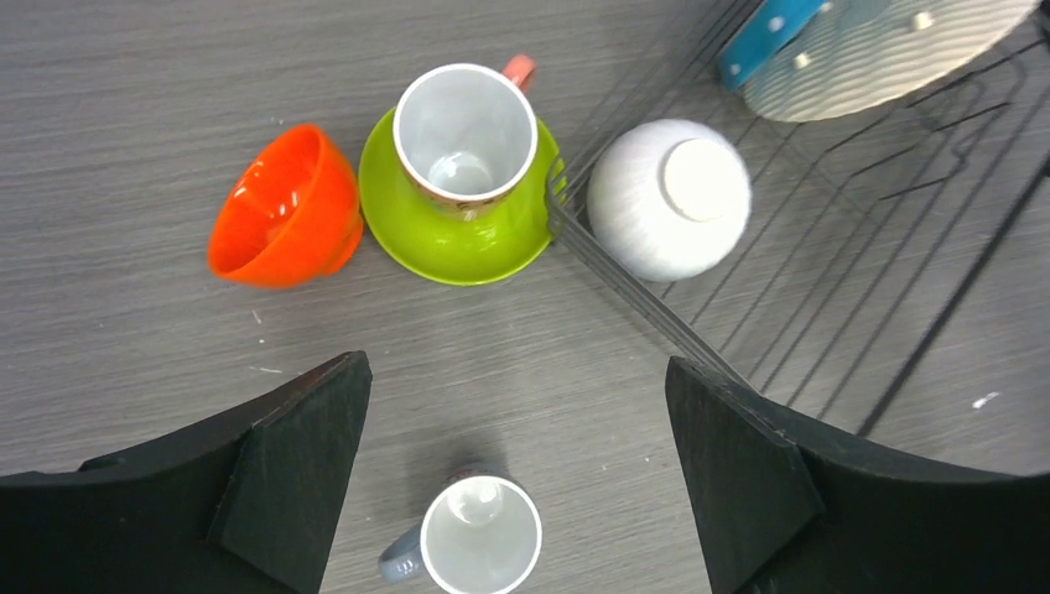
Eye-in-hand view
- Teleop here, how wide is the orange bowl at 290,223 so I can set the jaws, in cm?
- That'd be about 9.6 cm.
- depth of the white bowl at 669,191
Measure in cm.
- Depth: 33.9 cm.
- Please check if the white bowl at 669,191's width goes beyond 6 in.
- nope
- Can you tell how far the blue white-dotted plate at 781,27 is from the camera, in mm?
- Roughly 326 mm.
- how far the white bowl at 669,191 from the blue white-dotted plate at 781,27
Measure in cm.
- Best guess: 12.0 cm.
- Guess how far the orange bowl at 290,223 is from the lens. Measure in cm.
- About 29.3 cm.
